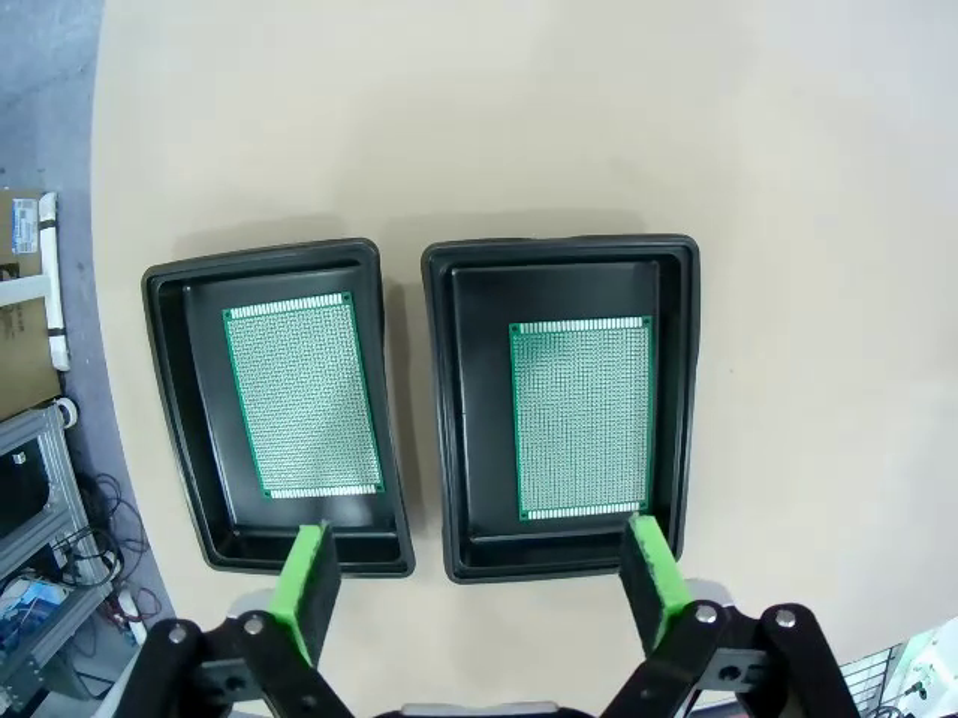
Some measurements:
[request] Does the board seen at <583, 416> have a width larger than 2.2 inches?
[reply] Yes
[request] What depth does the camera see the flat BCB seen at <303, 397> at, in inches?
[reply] 12 inches
